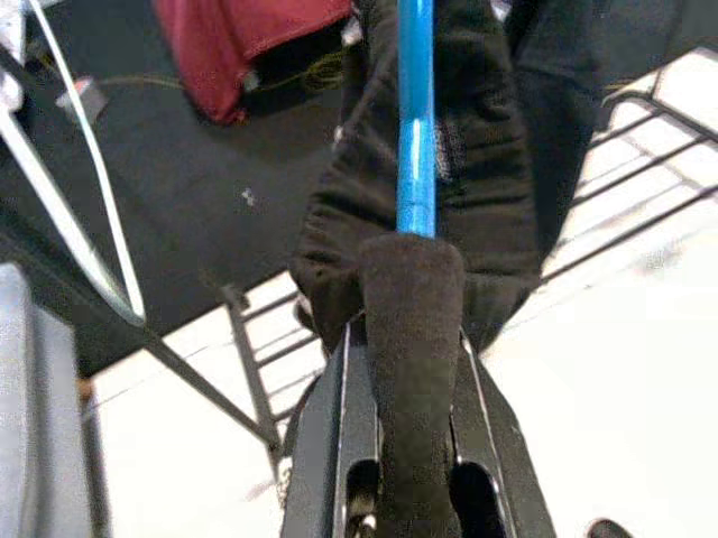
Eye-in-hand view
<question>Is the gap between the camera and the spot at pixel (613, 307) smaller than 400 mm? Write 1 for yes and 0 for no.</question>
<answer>0</answer>
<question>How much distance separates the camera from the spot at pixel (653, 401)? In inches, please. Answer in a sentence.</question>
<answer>Seen from the camera, the spot at pixel (653, 401) lies at a depth of 28.5 in.</answer>
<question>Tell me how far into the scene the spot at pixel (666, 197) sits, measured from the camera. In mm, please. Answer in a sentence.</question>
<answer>The spot at pixel (666, 197) has a depth from the camera of 935 mm.</answer>
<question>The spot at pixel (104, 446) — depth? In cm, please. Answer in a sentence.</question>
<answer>The estimated depth of the spot at pixel (104, 446) from the camera is 88.5 cm.</answer>
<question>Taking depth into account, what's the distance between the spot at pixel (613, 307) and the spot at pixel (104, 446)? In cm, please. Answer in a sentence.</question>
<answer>Measured point to point, the spot at pixel (613, 307) and the spot at pixel (104, 446) are 99.1 cm apart.</answer>
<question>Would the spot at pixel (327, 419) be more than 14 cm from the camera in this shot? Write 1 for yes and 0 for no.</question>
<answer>0</answer>
